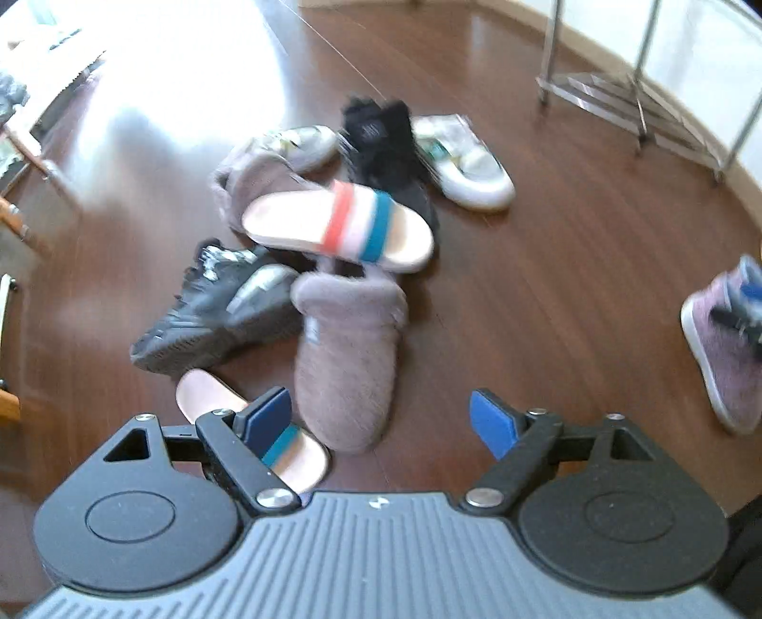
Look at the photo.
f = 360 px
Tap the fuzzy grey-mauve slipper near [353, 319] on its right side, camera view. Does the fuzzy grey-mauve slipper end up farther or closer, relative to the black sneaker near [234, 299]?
closer

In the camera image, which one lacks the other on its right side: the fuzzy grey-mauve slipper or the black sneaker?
the fuzzy grey-mauve slipper

